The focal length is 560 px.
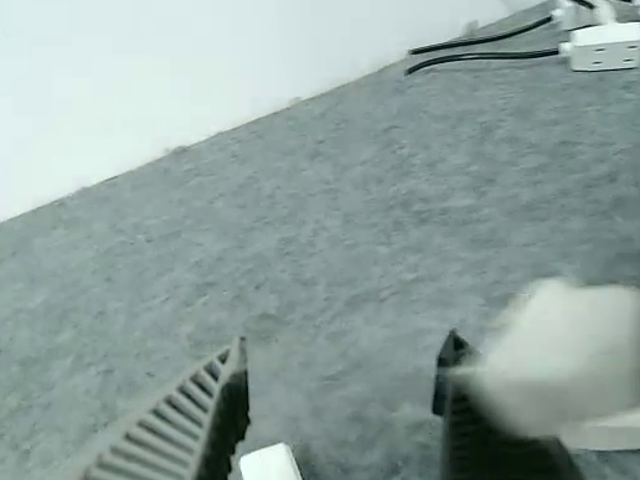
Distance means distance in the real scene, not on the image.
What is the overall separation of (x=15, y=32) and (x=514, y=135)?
0.349m

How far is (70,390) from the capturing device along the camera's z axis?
0.291 meters

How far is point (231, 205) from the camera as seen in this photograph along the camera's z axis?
0.396m

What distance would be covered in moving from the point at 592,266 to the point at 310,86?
28.7 cm

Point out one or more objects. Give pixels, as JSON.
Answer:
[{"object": "blurred white mass", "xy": [571, 349]}]

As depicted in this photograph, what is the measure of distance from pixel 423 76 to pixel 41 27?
30.4 cm

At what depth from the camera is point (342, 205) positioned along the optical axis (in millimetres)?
376

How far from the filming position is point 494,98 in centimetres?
45.3

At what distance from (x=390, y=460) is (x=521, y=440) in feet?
0.519

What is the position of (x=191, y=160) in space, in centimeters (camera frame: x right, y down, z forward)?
(-10.4, -6.4, 45.3)

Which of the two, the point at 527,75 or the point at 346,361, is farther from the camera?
the point at 527,75

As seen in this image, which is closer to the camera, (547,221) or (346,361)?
(346,361)

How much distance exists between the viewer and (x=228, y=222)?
0.381m

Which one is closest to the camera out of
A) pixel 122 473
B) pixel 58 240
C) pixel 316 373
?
pixel 122 473

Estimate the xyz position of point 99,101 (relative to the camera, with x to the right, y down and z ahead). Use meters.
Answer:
(-0.165, -0.104, 0.420)

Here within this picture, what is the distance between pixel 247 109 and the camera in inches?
18.78

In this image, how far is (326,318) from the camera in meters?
0.302

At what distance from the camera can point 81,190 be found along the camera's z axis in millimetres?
444
